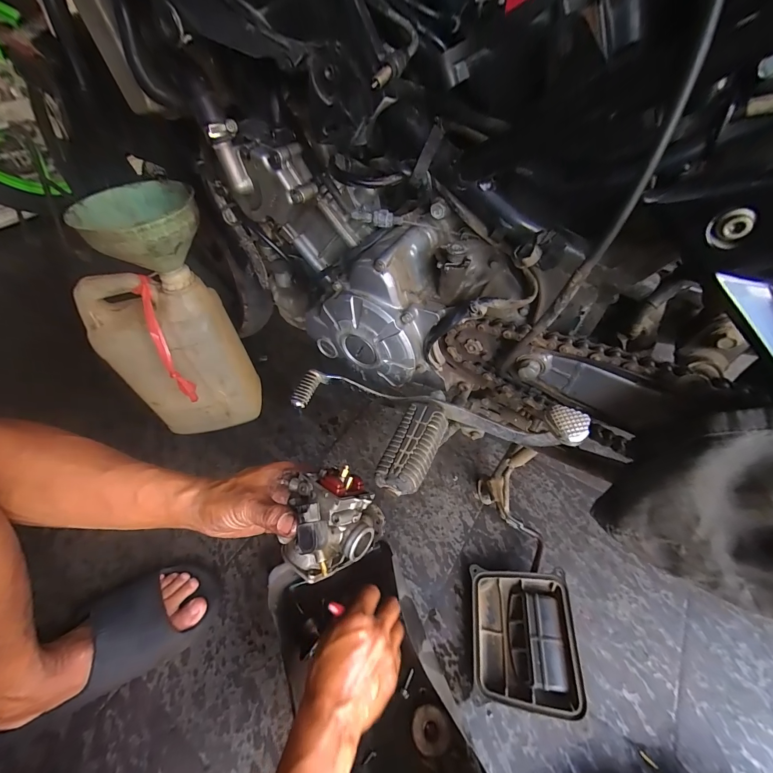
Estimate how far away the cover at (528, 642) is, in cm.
44.1
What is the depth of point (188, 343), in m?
0.522
